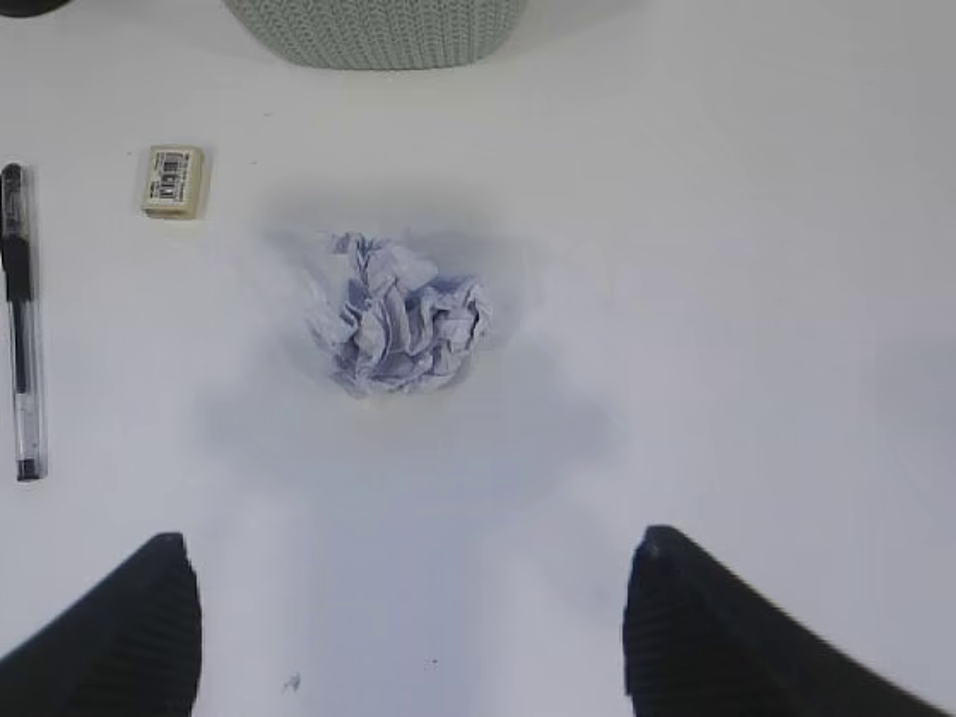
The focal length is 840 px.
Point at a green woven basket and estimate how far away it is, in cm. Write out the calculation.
Location: (378, 35)
Endpoints: (255, 35), (507, 35)
Size in the image = 507 - 255 = 252 px
True size ~ 11.0 cm
Distance from the camera = focal length * true size / size in the image = 840 * 11.0 / 252 = 36.7 cm
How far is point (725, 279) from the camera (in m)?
0.348
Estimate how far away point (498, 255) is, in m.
0.363
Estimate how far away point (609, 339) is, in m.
0.348
